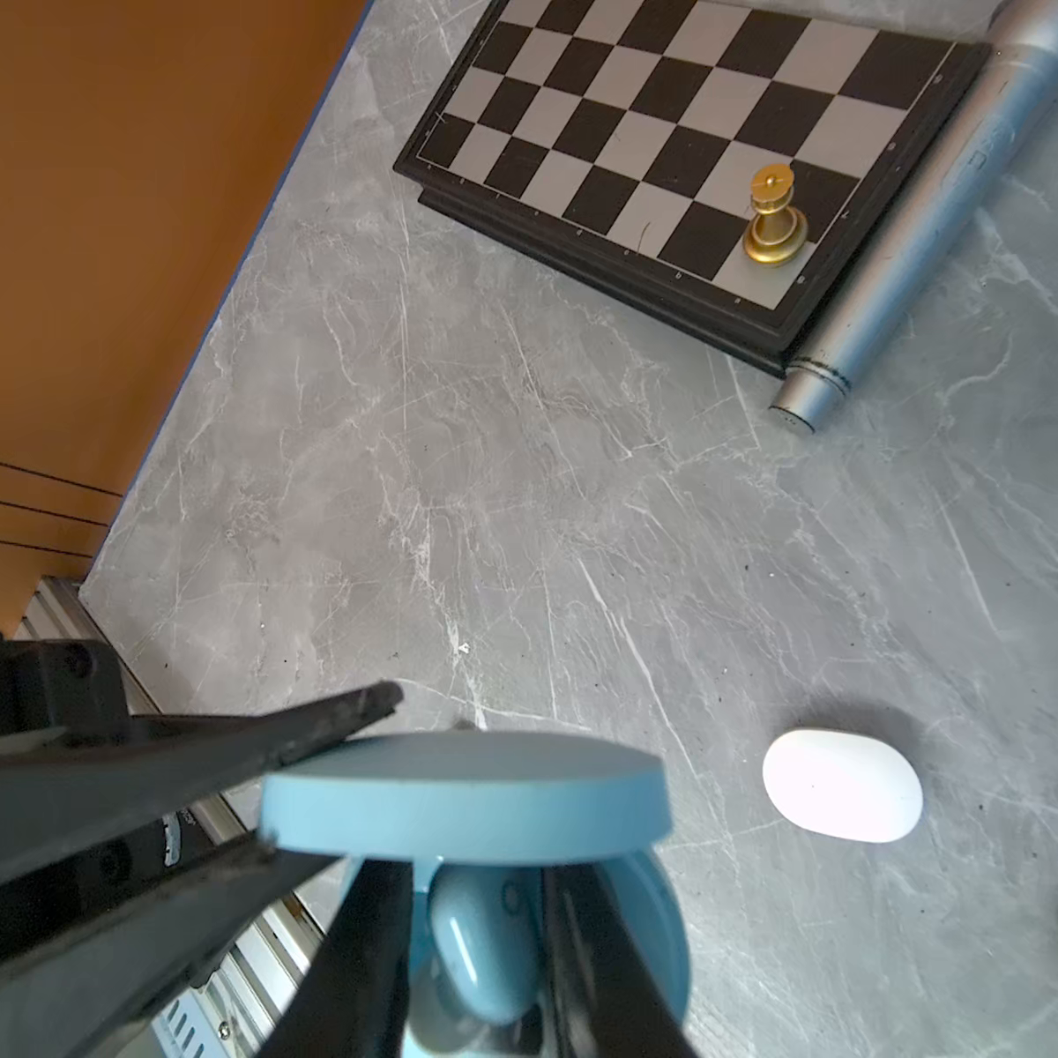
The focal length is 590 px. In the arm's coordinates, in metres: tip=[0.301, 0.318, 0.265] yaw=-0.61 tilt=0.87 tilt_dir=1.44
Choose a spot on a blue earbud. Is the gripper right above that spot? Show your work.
Blue earbud: pixel (486, 944)
Spot straight below the gripper: (467, 850)
Gap right in the image ~ 0.010 m
Gap up in the image ~ -0.007 m
Image right, in the arm's axes = (cos(yaw), sin(yaw)) = (cos(-0.61), sin(-0.61)) = (0.820, -0.573)
Image up, in the arm's axes = (-sin(yaw), cos(yaw)) = (0.573, 0.820)
Move = gap right * image right + gap up * image up = 0.010 * (0.820, -0.573) + (-0.007) * (0.573, 0.820) = (0.004, -0.011) m
Target = tip + move = (0.301, 0.318) + (0.004, -0.011) = (0.305, 0.307) m
Distance to move = sqrt(0.004**2 + (-0.011)**2) = 0.012 m
Lined up (within 0.02 m)? 0.012 < 0.02, so yes
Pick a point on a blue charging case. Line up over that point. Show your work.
Blue charging case: pixel (473, 796)
Spot straight below the gripper: (467, 850)
Gap right in the image ~ 0.015 m
Gap up in the image ~ 0.012 m
Image right, in the arm's axes = (cos(yaw), sin(yaw)) = (cos(-0.61), sin(-0.61)) = (0.820, -0.573)
Image up, in the arm's axes = (-sin(yaw), cos(yaw)) = (0.573, 0.820)
Move = gap right * image right + gap up * image up = 0.015 * (0.820, -0.573) + 0.012 * (0.573, 0.820) = (0.019, 0.001) m
Target = tip + move = (0.301, 0.318) + (0.019, 0.001) = (0.320, 0.319) m
Distance to move = sqrt(0.019**2 + 0.001**2) = 0.019 m
Lined up already (within 0.02 m)? 0.019 < 0.02, so yes
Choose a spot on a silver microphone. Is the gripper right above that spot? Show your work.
Silver microphone: pixel (931, 210)
Spot straight below the gripper: (467, 850)
Gap right in the image ~ 0.131 m
Gap up in the image ~ 0.226 m
Image right, in the arm's axes = (cos(yaw), sin(yaw)) = (cos(-0.61), sin(-0.61)) = (0.820, -0.573)
Image up, in the arm's axes = (-sin(yaw), cos(yaw)) = (0.573, 0.820)
Move = gap right * image right + gap up * image up = 0.131 * (0.820, -0.573) + 0.226 * (0.573, 0.820) = (0.237, 0.110) m
Target = tip + move = (0.301, 0.318) + (0.237, 0.110) = (0.538, 0.428) m
Distance to move = sqrt(0.237**2 + 0.110**2) = 0.261 m
Lined up (within 0.02 m)? 0.261 >= 0.02, so no
